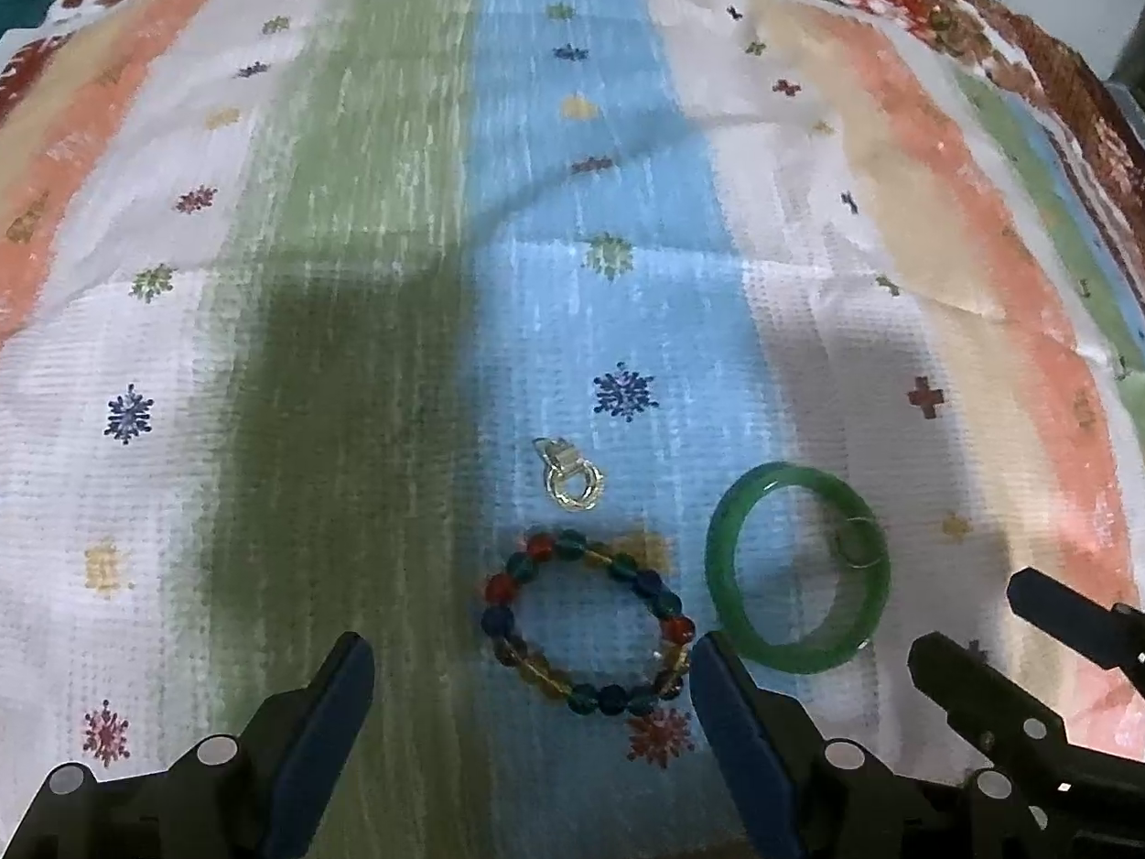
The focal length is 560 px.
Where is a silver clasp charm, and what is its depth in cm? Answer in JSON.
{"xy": [564, 462], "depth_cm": 18.6}
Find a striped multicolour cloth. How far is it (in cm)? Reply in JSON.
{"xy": [218, 320], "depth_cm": 18.4}
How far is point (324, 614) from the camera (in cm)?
16.1
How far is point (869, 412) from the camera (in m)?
0.200
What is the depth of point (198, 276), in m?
0.187
